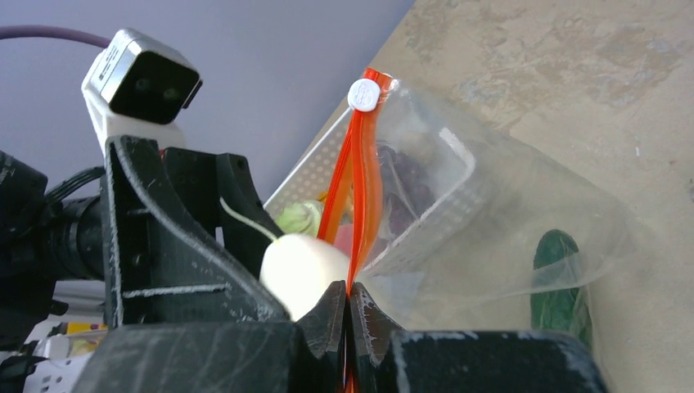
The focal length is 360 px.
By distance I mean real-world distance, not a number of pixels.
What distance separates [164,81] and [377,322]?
7.36 inches

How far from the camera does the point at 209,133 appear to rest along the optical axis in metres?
0.592

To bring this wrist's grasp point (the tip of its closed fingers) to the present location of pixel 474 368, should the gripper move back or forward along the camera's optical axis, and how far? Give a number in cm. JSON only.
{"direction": "back", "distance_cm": 11.4}

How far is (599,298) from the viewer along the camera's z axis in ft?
1.014

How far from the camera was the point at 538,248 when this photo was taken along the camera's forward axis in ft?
1.155

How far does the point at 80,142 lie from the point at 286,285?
51.6cm

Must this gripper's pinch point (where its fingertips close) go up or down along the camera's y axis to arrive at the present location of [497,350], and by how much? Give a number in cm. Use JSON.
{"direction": "up", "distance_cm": 2.2}

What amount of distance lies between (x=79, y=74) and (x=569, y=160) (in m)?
0.605

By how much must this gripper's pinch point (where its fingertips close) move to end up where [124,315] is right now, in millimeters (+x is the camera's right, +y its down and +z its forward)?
(-105, 18, 18)

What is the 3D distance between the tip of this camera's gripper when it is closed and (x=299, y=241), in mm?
44

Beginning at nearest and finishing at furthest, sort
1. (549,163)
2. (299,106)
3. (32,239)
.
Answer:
(32,239), (549,163), (299,106)

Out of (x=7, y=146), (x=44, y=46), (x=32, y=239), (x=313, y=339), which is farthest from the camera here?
(x=7, y=146)

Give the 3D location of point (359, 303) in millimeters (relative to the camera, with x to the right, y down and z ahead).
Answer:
(2, 32, 111)

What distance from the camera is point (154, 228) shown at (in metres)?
0.178

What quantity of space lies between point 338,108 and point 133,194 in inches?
19.73

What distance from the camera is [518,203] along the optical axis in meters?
0.371

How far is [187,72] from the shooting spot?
210 mm

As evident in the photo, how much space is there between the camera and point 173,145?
0.738 ft

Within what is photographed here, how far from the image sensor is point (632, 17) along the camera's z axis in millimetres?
366

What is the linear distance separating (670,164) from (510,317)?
0.196m

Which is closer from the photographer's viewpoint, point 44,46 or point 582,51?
point 582,51

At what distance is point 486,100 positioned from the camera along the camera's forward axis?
448 millimetres

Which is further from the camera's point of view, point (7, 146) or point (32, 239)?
point (7, 146)

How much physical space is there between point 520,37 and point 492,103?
0.094m

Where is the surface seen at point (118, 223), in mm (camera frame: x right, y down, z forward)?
(-112, 11, 168)

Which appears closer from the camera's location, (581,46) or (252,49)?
(581,46)

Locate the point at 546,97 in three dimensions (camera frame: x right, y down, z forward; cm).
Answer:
(21.8, -11.7, 39.8)
